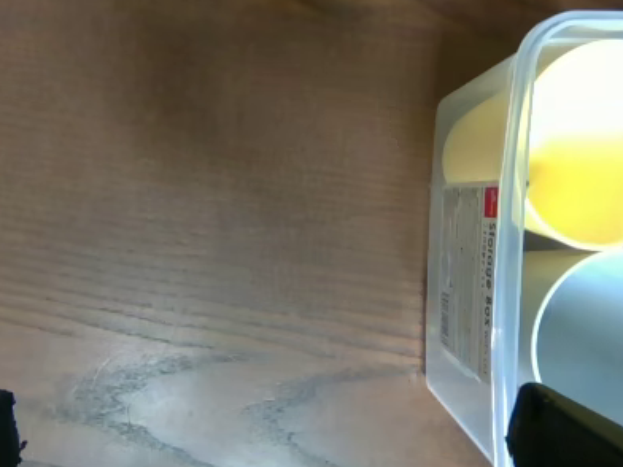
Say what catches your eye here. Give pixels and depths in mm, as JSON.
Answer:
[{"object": "yellow cup", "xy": [607, 142], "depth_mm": 240}, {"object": "container", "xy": [464, 280], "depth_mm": 235}]

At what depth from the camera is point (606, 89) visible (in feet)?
0.73

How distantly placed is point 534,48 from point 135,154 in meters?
0.18

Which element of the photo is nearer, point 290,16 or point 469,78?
point 290,16

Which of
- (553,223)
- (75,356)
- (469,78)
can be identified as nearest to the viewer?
(553,223)

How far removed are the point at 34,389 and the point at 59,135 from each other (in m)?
0.13

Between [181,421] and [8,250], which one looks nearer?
[8,250]

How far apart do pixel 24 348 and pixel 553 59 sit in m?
0.27

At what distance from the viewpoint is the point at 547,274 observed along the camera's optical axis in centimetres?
21.1

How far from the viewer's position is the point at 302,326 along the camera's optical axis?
0.916ft

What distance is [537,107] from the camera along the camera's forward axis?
0.22 meters

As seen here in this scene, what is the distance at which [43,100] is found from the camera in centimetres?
24.3

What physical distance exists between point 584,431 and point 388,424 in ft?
0.75

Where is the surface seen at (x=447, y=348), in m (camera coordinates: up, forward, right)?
(-0.057, 0.265, 0.066)

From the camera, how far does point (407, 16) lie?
0.906 feet

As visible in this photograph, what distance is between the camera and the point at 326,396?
0.934 feet

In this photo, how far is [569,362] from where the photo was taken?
0.867ft

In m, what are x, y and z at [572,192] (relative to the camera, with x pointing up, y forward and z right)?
(0.019, 0.251, 0.119)
